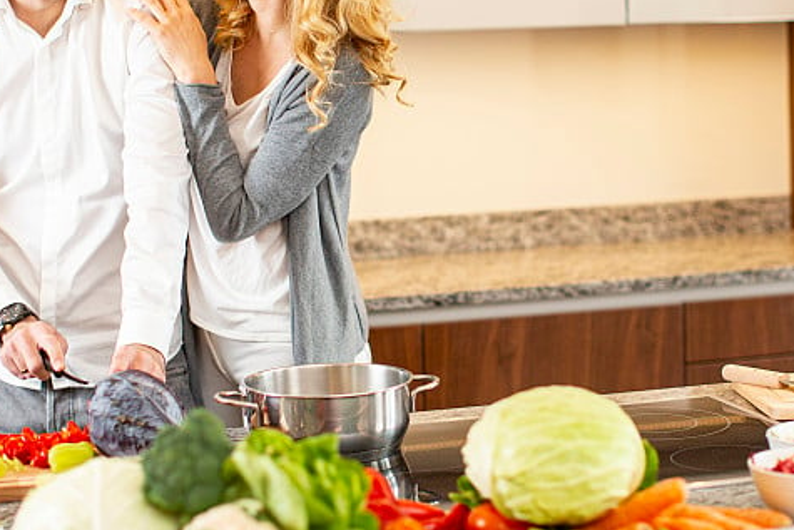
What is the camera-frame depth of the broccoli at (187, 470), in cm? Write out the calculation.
Opposite edges: (193, 411), (192, 516)
Real size parallel to the image plane ≈ 8.9 cm
Apparent size = √((193 - 192)² + (516 - 411)²) = 105 px
Focal length ≈ 1520 px
Distance = focal length · real size / apparent size = 1520 · 8.9 / 105 = 128.8 cm
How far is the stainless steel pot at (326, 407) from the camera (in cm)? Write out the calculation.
Opposite edges: (213, 396), (404, 439)
Real size parallel to the image plane ≈ 23.6 cm
Apparent size = √((404 - 213)² + (439 - 396)²) = 196 px
Distance = focal length · real size / apparent size = 1520 · 23.6 / 196 = 183.0 cm
